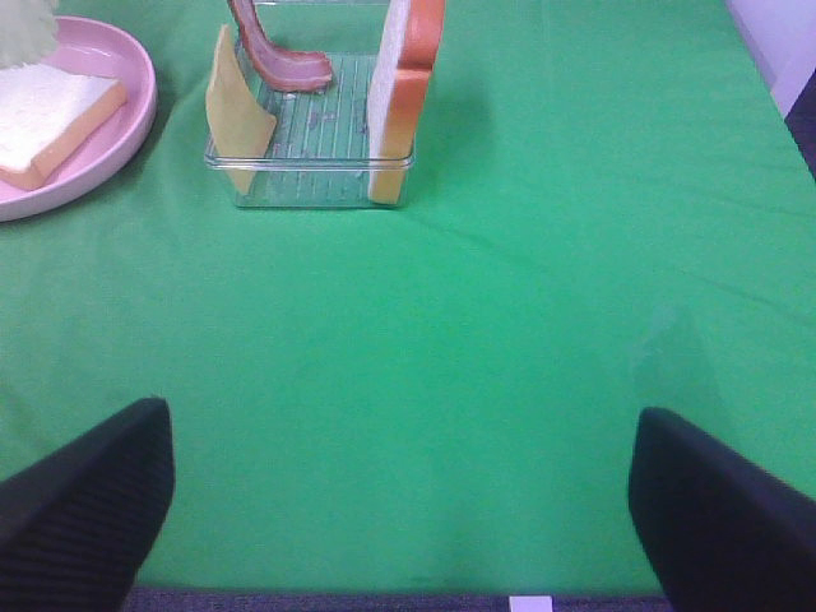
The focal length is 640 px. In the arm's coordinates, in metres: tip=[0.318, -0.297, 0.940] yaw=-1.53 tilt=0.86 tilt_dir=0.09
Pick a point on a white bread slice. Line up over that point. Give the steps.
White bread slice: pixel (412, 32)
Going straight down, the gripper lands at: (425, 558)
Error right in the image ≈ 0.001 m
Error up in the image ≈ 0.251 m
Image right, in the arm's axes = (cos(yaw), sin(yaw)) = (cos(-1.53), sin(-1.53)) = (0.041, -0.999)
Image up, in the arm's axes = (-sin(yaw), cos(yaw)) = (0.999, 0.041)
Move = error right * image right + error up * image up = 0.001 * (0.041, -0.999) + 0.251 * (0.999, 0.041) = (0.251, 0.009) m
Target = tip + move = (0.318, -0.297) + (0.251, 0.009) = (0.569, -0.288) m
Distance to move = sqrt(0.251^2 + 0.009^2) = 0.251 m
Lined up to begin with (within 0.02 m)? 0.251 >= 0.02, so no
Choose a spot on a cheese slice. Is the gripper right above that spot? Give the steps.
Cheese slice: pixel (242, 128)
Going straight down, the gripper lands at: (425, 558)
Error right in the image ≈ -0.117 m
Error up in the image ≈ 0.271 m
Image right, in the arm's axes = (cos(yaw), sin(yaw)) = (cos(-1.53), sin(-1.53)) = (0.041, -0.999)
Image up, in the arm's axes = (-sin(yaw), cos(yaw)) = (0.999, 0.041)
Move = error right * image right + error up * image up = -0.117 * (0.041, -0.999) + 0.271 * (0.999, 0.041) = (0.266, 0.128) m
Target = tip + move = (0.318, -0.297) + (0.266, 0.128) = (0.584, -0.169) m
Distance to move = sqrt(0.266^2 + 0.128^2) = 0.295 m
Lined up (within 0.02 m)? 0.295 >= 0.02, so no
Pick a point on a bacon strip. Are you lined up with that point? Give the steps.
Bacon strip: pixel (287, 70)
Going straight down, the gripper lands at: (425, 558)
Error right in the image ≈ -0.100 m
Error up in the image ≈ 0.359 m
Image right, in the arm's axes = (cos(yaw), sin(yaw)) = (cos(-1.53), sin(-1.53)) = (0.041, -0.999)
Image up, in the arm's axes = (-sin(yaw), cos(yaw)) = (0.999, 0.041)
Move = error right * image right + error up * image up = -0.100 * (0.041, -0.999) + 0.359 * (0.999, 0.041) = (0.355, 0.115) m
Target = tip + move = (0.318, -0.297) + (0.355, 0.115) = (0.673, -0.182) m
Distance to move = sqrt(0.355^2 + 0.115^2) = 0.373 m
Lined up (within 0.02 m)? 0.373 >= 0.02, so no
